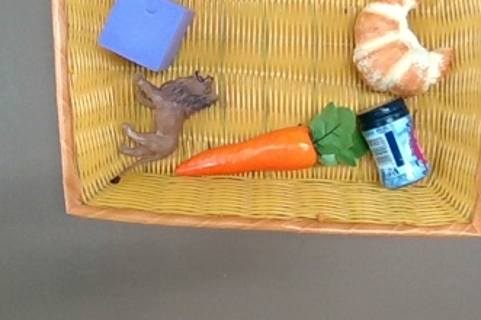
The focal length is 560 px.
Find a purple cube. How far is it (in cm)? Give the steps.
Pixel: (146, 26)
Endpoints: (111, 11), (180, 43)
Apparent size = sqrt((180 - 111)**2 + (43 - 11)**2) = 76 px
Real size ~ 6.5 cm
Depth = focal length * real size / apparent size = 560 * 6.5 / 76 = 47.9 cm
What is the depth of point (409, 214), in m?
0.54
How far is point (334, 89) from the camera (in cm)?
56.4
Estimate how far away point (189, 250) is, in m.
0.59
